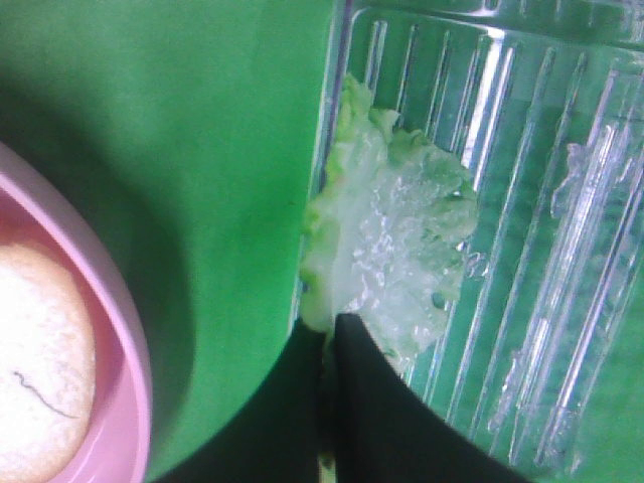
**If I'm looking through this camera, how far away is the spot at pixel (475, 147)?**
Looks like 6.6 inches.

**If I'm looking through this camera, how far away is the spot at pixel (396, 196)?**
Looks like 6.7 inches.

**If I'm looking through this camera, how far away is the spot at pixel (175, 316)?**
Looks like 7.1 inches.

**If I'm looking through this camera, how far away is the spot at pixel (145, 230)?**
Looks like 6.6 inches.

**If I'm looking through this camera, how far away is the spot at pixel (249, 320)?**
Looks like 7.2 inches.

